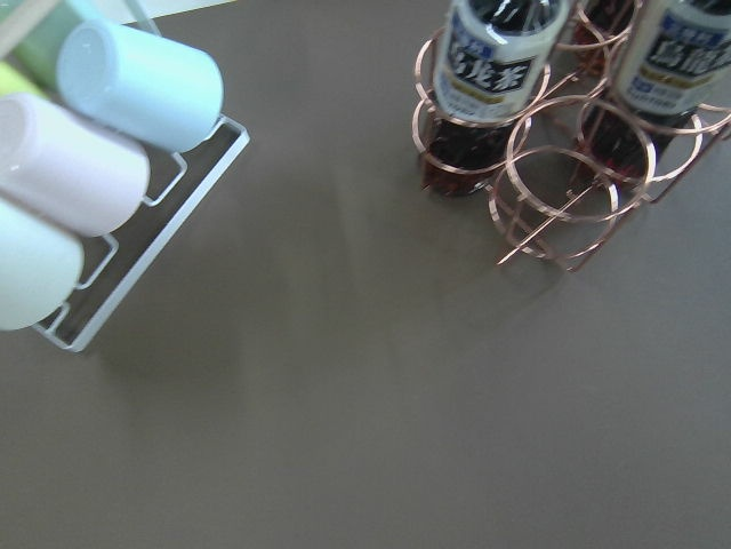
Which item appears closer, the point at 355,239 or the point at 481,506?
the point at 481,506

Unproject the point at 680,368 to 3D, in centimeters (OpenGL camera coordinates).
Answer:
(23.1, -6.7, -39.1)

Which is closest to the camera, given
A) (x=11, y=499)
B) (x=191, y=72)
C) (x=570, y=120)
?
(x=191, y=72)

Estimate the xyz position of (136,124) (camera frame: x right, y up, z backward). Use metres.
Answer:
(-0.153, 0.102, -0.353)

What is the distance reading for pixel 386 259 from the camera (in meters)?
0.44

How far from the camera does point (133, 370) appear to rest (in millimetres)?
421

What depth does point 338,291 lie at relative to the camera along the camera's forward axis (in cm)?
43.1

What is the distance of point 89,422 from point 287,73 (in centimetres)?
35.1

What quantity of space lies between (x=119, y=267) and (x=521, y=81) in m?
0.35

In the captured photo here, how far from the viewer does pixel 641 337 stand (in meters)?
0.40

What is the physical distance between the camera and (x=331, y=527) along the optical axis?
371 mm

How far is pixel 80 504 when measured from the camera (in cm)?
38.8

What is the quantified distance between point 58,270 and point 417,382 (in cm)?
25.7

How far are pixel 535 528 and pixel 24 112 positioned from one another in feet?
1.38

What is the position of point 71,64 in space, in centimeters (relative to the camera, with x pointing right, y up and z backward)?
(-19.1, 13.8, -34.2)

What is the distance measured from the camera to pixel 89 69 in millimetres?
338

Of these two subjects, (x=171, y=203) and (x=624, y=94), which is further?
(x=171, y=203)

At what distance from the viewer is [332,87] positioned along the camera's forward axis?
49.9 cm

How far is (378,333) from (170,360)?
0.17 meters

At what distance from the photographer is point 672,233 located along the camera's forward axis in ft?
1.40

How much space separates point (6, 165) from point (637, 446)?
44.9 cm

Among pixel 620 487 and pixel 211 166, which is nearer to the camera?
pixel 620 487

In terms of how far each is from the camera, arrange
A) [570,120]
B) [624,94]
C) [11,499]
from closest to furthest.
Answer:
[624,94] < [11,499] < [570,120]
